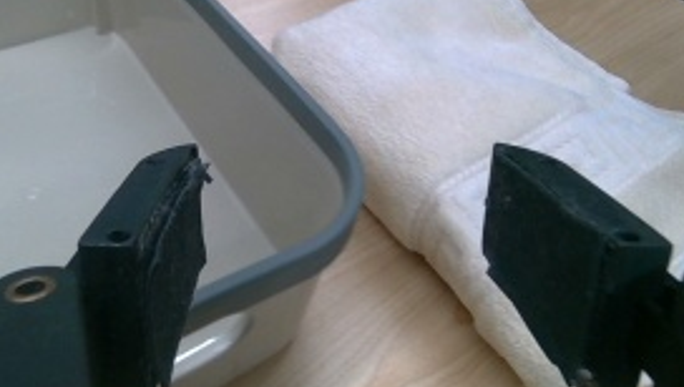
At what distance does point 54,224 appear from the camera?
0.800ft

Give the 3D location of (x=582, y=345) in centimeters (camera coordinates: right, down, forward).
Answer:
(3.2, 2.0, 7.9)

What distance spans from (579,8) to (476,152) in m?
0.276

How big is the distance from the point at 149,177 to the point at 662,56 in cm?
44.2

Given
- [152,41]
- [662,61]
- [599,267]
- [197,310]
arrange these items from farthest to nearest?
[662,61], [152,41], [197,310], [599,267]

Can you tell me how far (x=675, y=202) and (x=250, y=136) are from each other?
19.8cm

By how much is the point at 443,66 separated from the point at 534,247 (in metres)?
0.199

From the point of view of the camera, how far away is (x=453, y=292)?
24.1cm

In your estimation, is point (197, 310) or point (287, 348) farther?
point (287, 348)

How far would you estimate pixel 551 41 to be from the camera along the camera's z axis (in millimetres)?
332

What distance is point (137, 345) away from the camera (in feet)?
0.234

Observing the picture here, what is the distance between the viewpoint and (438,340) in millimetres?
246

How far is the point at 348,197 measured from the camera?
172 mm

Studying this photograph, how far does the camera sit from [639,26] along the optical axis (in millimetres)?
447

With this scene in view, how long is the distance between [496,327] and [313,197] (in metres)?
0.088

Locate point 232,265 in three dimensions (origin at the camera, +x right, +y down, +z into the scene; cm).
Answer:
(-5.0, 3.2, 24.7)

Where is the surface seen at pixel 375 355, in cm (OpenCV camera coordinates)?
(1.3, 6.8, 23.6)

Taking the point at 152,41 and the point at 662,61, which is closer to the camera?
the point at 152,41

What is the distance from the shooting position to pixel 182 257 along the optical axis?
8.6 cm

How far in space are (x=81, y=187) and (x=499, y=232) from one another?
0.224m

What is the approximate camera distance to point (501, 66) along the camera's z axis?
30.3 cm

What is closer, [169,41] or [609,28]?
[169,41]

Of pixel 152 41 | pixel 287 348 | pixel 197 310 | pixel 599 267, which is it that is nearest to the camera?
pixel 599 267
